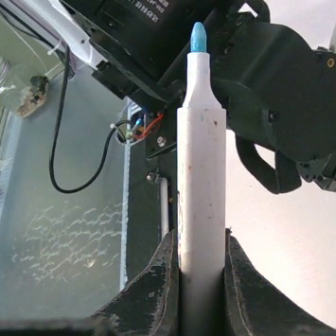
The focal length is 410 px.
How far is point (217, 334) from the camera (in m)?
0.10
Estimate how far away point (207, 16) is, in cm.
22.9
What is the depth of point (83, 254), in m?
0.59
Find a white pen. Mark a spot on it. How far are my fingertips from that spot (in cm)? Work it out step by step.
Where the fingertips would meet: at (203, 243), depth ≈ 14.9 cm
White pen: at (200, 168), depth ≈ 10.9 cm
Forward = object depth − fingertip depth = 10.9 − 14.9 = -4.0 cm
Right of the fingertips ≈ 0.0 cm
Down from the fingertips ≈ -2.5 cm
Straight-line distance = √(forward² + right² + down²) = √((-4.0)² + 0.0² + (-2.5)²) = 4.7 cm
